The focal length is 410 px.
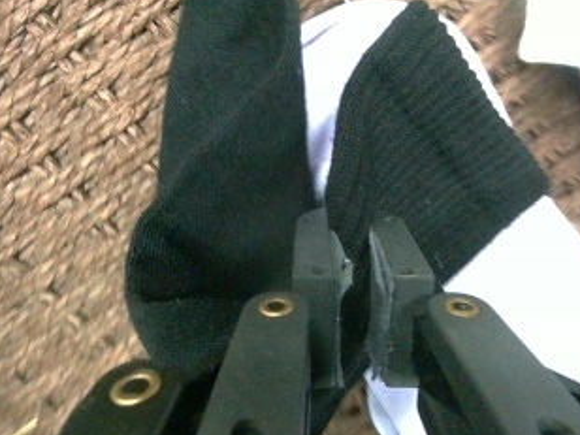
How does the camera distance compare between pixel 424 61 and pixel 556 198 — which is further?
pixel 556 198

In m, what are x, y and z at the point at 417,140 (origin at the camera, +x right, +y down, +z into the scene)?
(0.029, -0.018, 0.093)

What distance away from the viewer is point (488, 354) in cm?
5.8

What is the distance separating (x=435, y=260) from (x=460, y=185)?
20 mm

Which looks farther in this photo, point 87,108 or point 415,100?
point 87,108

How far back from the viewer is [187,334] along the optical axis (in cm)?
9.1

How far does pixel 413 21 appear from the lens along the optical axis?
0.085m

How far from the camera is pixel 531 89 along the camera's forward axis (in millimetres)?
122

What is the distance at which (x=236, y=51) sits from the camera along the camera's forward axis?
92 millimetres

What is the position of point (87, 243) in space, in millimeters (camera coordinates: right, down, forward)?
(-62, 8, 127)

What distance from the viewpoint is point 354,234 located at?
96mm

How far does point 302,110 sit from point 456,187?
0.041 metres

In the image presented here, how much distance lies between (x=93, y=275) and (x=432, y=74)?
11.3 cm

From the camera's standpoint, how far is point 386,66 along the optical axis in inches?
3.45

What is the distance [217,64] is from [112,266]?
0.073 metres

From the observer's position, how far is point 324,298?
3.10 inches
